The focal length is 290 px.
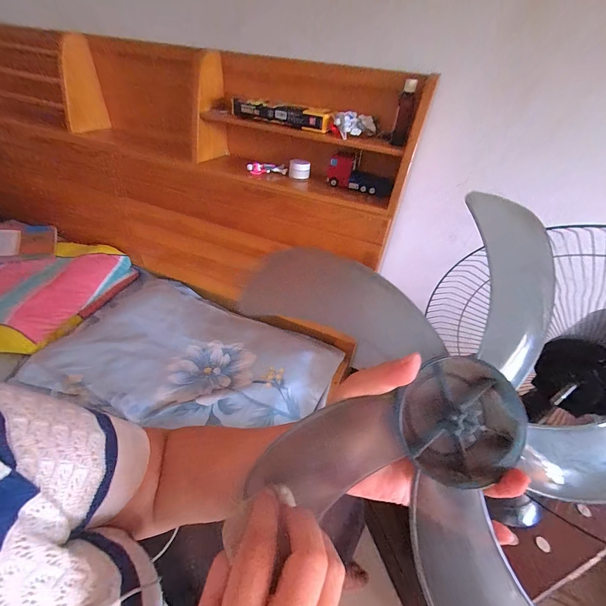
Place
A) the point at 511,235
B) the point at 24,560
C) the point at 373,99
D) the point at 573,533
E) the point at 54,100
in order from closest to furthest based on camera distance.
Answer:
the point at 24,560, the point at 511,235, the point at 573,533, the point at 373,99, the point at 54,100

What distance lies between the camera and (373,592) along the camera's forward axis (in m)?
0.85

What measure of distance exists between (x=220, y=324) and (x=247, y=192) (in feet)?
1.19

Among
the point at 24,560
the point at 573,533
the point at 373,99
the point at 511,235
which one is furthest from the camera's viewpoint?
the point at 373,99

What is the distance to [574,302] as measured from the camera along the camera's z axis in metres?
0.37

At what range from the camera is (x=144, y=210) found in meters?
0.91

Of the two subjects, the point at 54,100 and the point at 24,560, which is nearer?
the point at 24,560

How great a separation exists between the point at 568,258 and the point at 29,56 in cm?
145.9

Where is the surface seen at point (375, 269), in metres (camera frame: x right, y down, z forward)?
(0.182, -0.085, 0.745)

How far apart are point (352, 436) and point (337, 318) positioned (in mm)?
657

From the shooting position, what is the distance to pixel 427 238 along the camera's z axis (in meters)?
0.82

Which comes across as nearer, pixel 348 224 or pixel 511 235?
pixel 511 235

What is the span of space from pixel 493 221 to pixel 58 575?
0.38 metres

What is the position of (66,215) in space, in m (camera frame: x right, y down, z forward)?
(-0.868, -0.322, 1.079)

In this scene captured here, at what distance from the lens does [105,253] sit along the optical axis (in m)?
0.99

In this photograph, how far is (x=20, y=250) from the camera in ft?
3.16

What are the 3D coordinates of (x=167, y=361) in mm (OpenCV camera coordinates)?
(-336, 146, 727)

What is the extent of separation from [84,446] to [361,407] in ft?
0.69

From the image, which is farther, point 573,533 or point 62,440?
point 573,533

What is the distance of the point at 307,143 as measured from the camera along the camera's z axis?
710 millimetres

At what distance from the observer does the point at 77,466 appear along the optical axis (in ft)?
0.69

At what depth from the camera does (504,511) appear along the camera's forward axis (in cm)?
47.5

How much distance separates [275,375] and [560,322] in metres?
0.54
